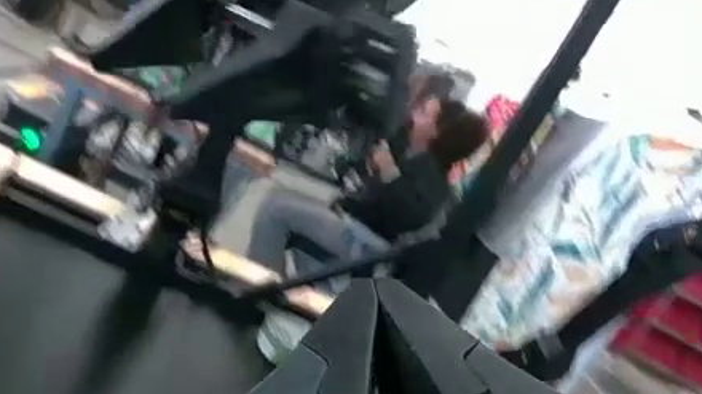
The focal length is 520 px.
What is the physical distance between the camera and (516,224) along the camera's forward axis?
3.421m

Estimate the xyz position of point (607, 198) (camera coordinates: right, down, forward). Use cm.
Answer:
(133.7, 1.1, 274.9)

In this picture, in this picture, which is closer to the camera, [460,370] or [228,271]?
[460,370]

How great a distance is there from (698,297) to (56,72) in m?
4.240

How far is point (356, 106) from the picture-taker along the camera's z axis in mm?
257

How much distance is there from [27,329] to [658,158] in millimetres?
2772

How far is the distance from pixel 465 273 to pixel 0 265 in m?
3.270

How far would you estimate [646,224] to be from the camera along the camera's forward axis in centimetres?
241.3

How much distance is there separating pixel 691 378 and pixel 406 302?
4.927 metres

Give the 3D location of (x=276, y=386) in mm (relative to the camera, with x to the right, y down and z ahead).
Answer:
(-9, 23, 61)

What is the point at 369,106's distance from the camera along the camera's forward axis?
0.829 ft

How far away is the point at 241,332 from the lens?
684 mm

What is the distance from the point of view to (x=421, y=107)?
2073mm

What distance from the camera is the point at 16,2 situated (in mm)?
4372

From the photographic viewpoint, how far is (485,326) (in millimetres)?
3117

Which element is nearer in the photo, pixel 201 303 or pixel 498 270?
pixel 201 303

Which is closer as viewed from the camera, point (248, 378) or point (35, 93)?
point (248, 378)

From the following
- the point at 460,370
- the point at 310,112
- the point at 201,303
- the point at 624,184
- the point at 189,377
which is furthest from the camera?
the point at 624,184

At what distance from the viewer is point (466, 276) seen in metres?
3.531

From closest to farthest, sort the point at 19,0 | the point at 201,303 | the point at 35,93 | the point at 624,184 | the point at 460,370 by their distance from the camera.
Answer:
1. the point at 460,370
2. the point at 201,303
3. the point at 35,93
4. the point at 624,184
5. the point at 19,0

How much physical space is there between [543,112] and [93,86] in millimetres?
1438

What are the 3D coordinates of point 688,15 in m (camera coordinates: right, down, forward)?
(1.888, -1.017, 2.980)

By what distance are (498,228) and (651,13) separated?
155.7cm
